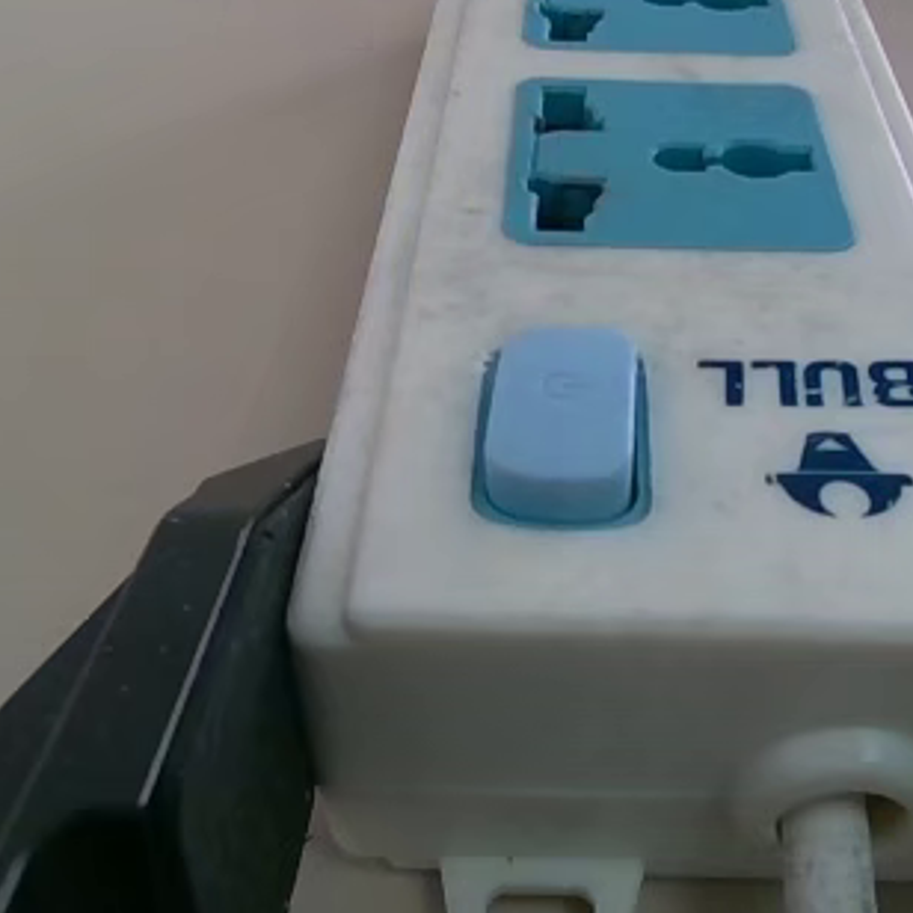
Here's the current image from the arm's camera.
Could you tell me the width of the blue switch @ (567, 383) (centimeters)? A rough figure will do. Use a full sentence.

A gripper closing on the blue switch @ (567, 383) needs an opening of about 1 centimeter.

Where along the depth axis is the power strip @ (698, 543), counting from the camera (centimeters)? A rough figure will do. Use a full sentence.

The depth of the power strip @ (698, 543) is 8 centimeters.

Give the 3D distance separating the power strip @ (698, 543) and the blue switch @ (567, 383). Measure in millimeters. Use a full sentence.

The 3D distance between the power strip @ (698, 543) and the blue switch @ (567, 383) comes to 16 millimeters.

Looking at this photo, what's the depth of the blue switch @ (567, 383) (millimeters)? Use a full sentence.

From the viewpoint of this photo, the blue switch @ (567, 383) is 87 millimeters away.

